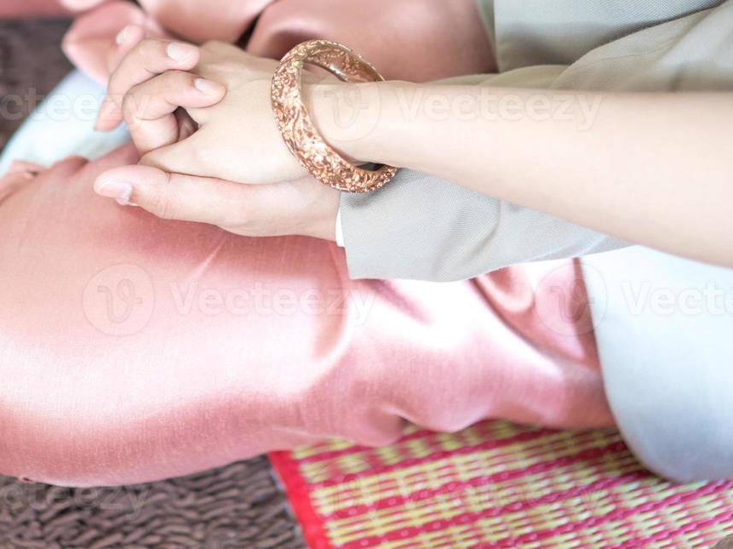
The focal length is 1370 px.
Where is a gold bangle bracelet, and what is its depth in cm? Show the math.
Pixel: (302, 120)
Edge pixels: (301, 42), (344, 191)
Span in pixels = √((344 - 301)² + (191 - 42)²) = 155 px
Real span ≈ 8.0 cm
Depth = focal length · real span / span in pixels = 1370 · 8.0 / 155 = 70.7 cm
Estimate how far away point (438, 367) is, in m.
0.754
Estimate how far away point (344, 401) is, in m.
0.756
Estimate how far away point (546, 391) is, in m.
0.772
